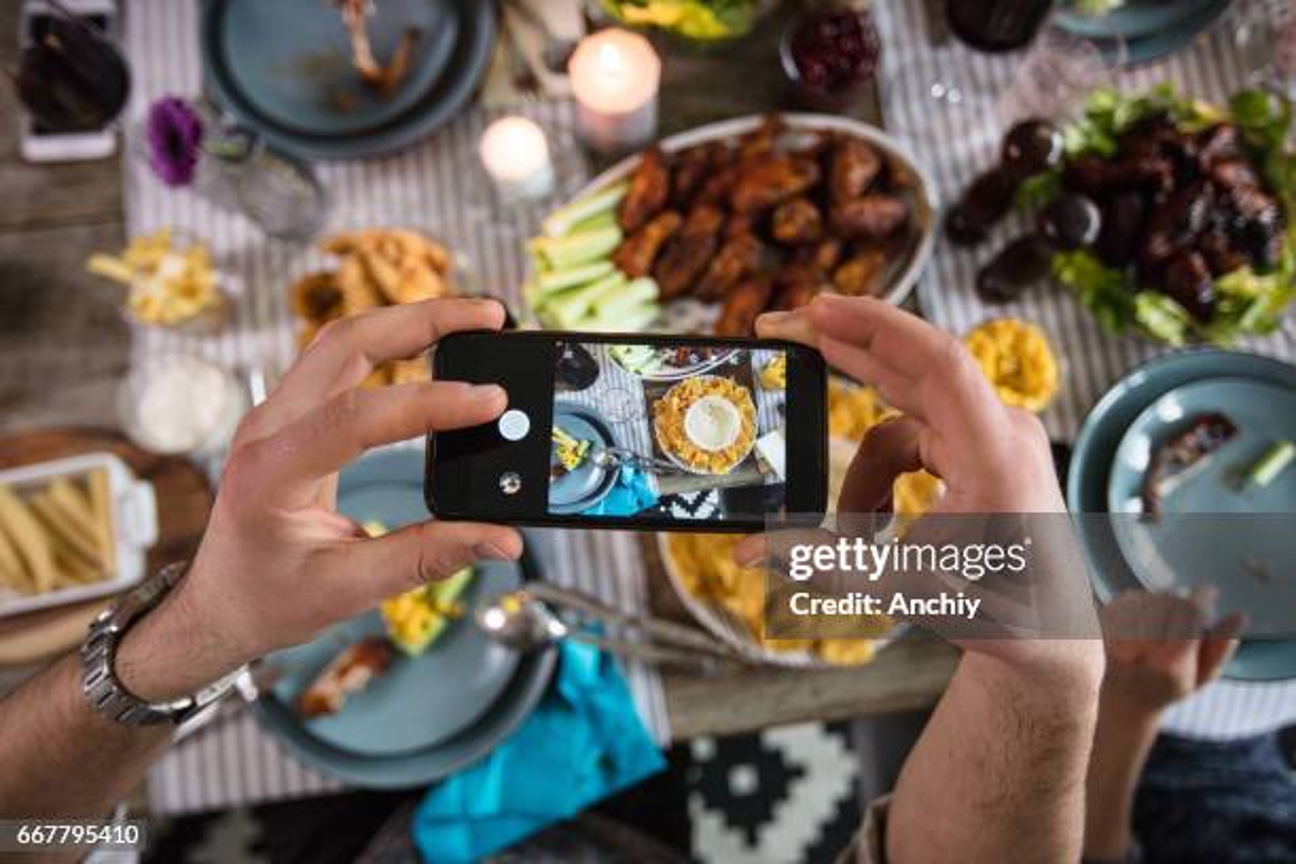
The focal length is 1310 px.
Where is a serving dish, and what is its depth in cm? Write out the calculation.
Pixel: (733, 134)
Edges: (534, 261), (932, 189)
Size in pixels = √((932 − 534)² + (261 − 189)²) = 404 px
True size ≈ 33.5 cm
Depth = focal length × true size / size in pixels = 1310 × 33.5 / 404 = 108.6 cm
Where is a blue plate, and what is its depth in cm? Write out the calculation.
Pixel: (416, 689)
Edges: (403, 786), (416, 452)
Size in pixels = √((416 − 403)² + (786 − 452)²) = 334 px
True size ≈ 26.7 cm
Depth = focal length × true size / size in pixels = 1310 × 26.7 / 334 = 104.7 cm
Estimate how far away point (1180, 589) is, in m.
1.032
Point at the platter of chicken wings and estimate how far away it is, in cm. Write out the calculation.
Pixel: (735, 229)
Edges: (532, 272), (930, 187)
Size in pixels = √((930 − 532)² + (272 − 187)²) = 407 px
True size ≈ 33.7 cm
Depth = focal length × true size / size in pixels = 1310 × 33.7 / 407 = 108.5 cm
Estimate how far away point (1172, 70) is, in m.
1.143
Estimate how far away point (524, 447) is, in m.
0.813
